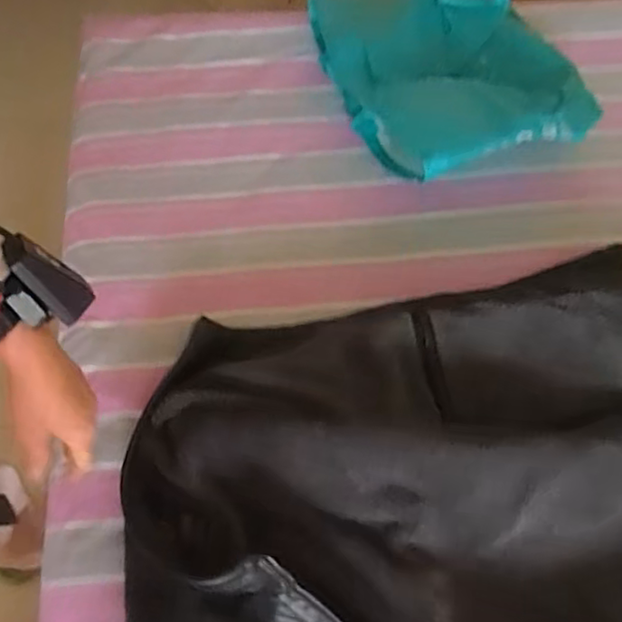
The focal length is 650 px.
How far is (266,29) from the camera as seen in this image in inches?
43.54

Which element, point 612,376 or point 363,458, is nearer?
point 363,458

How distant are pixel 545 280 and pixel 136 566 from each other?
2.002 ft

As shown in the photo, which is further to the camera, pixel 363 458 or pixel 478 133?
pixel 478 133

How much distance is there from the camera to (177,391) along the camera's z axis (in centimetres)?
73.9

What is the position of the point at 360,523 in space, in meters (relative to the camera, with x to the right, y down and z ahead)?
(0.049, 0.228, 0.706)

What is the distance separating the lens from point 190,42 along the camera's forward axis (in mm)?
1095

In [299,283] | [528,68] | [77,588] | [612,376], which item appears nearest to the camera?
[77,588]

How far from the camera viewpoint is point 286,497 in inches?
27.66

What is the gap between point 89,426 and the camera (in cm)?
51.0

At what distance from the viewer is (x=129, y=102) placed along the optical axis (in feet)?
3.342

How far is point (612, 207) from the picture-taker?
3.307ft

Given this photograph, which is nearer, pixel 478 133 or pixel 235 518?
pixel 235 518

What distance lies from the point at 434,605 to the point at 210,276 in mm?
481

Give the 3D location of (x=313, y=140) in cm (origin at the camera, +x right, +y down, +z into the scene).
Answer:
(-0.5, -25.6, 102.1)

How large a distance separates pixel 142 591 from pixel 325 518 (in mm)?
208

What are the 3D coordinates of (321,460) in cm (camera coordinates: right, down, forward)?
(0.7, 16.2, 70.4)

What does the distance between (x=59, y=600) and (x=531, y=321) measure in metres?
0.621

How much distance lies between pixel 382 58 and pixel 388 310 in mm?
472

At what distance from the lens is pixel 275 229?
93.9 centimetres

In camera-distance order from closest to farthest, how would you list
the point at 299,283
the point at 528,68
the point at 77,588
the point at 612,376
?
1. the point at 77,588
2. the point at 612,376
3. the point at 299,283
4. the point at 528,68

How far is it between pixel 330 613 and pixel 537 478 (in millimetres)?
258

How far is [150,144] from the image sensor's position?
99.2 cm
